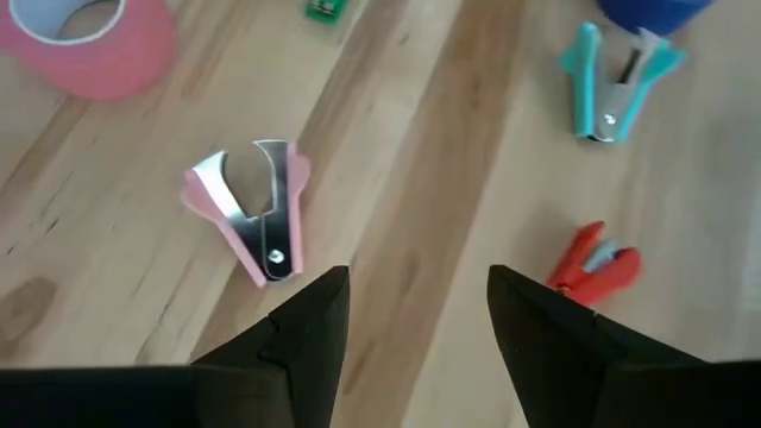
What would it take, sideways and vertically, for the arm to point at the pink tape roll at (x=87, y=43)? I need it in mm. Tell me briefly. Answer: Roughly 126 mm to the left and 66 mm up.
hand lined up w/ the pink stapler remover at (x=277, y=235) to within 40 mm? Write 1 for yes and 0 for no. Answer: 0
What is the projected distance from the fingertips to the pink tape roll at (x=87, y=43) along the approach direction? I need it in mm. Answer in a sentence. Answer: It's 64 mm.
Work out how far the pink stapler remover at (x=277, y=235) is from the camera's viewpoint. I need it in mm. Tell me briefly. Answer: Roughly 154 mm from the viewpoint.
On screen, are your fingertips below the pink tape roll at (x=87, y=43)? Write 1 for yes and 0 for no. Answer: 1.
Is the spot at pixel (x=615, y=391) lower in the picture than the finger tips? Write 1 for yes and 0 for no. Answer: 1.
